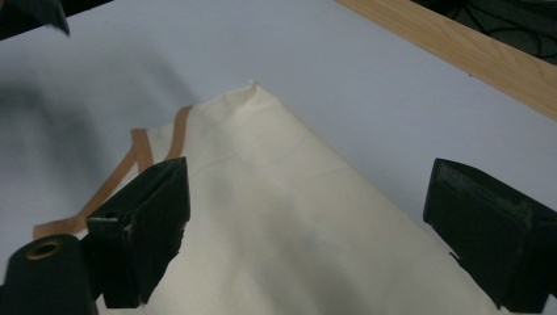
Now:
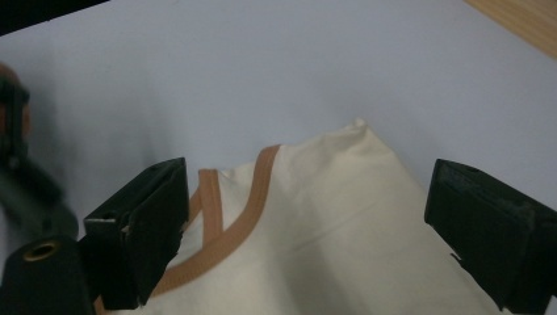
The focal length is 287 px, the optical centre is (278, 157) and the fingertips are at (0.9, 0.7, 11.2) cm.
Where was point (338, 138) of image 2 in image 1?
[235, 93]
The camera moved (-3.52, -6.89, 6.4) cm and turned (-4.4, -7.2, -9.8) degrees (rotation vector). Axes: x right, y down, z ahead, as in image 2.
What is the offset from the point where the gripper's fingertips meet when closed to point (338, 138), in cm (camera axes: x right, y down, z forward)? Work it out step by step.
In image 1: (235, 93)
Lens distortion: small
With the camera's turn undone = (235, 93) rotated by (4.4, 7.2, 9.8) degrees = (284, 67)
Parallax in y = 67 - 138 = -71 px
Pixels from centre = 67 - 157 = -90 px
Depth = (focal length × move down - pixels from centre × move ahead) / parallax = (287 × (-6.89) - (-90) × 6.4) / (-71) = (-1977.43 - (-576)) / (-71) = -1401.43 / (-71) = 19.7 cm
Right of the camera = (x - centre x) × depth / focal length = (338 - 278) × 19.7 / 287 = 4.1 cm
Down from the camera = (y - centre y) × depth / focal length = (138 - 157) × 19.7 / 287 = -1.3 cm
Offset = (right, down, depth) - fingertips = (4.1, -1.3, 19.7) - (0.9, 0.7, 11.2) = (3.2, -2.0, 8.5) cm
Between the fingers? no
